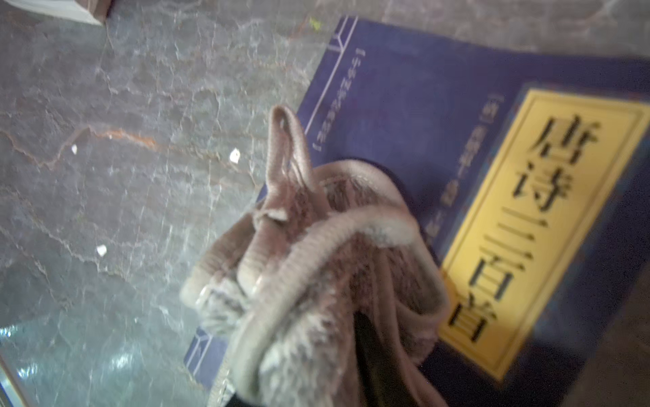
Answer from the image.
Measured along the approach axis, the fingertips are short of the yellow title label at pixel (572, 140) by two centimetres.
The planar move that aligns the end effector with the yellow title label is nine centimetres right and seven centimetres up.
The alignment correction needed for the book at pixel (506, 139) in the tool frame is seven centimetres right and seven centimetres up.
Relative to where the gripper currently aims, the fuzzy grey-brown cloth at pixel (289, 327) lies one centimetre left and four centimetres up.
